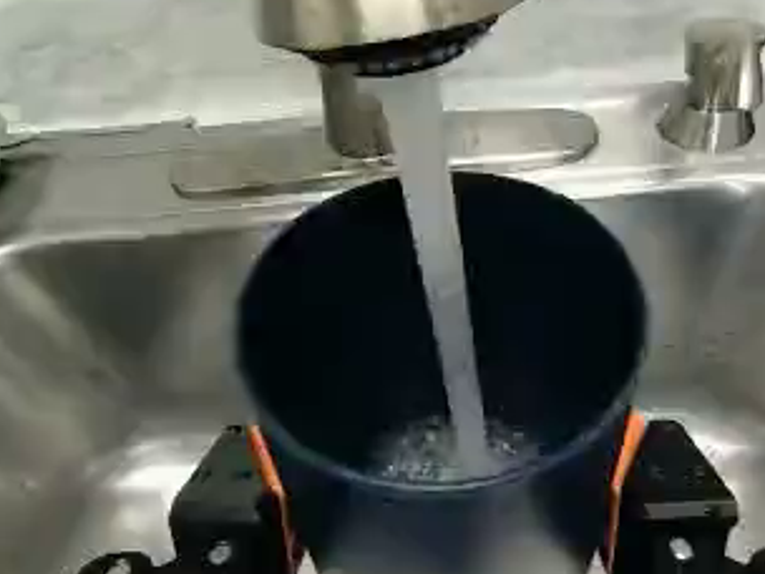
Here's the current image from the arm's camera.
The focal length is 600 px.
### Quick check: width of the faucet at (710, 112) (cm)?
4.1 cm

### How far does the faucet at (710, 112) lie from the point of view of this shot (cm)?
35.0 cm

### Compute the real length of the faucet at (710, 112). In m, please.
0.072 m

